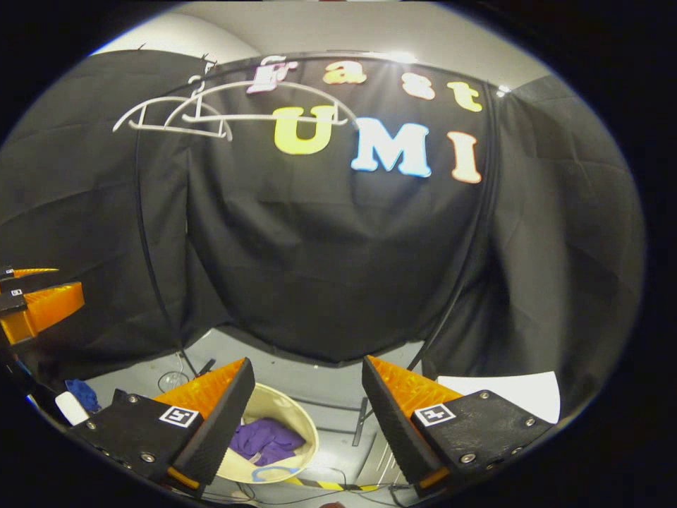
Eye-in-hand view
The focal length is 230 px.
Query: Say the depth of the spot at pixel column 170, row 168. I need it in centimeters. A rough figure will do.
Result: 79 cm.
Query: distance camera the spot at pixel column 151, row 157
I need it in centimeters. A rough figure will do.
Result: 67 cm.
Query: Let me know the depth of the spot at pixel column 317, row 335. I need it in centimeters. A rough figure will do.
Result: 115 cm.
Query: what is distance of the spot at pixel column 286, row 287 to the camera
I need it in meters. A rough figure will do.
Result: 1.05 m.
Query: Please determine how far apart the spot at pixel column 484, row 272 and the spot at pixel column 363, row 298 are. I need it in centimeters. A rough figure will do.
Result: 64 cm.
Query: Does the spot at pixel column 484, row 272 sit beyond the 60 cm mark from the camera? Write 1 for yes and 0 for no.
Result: 1
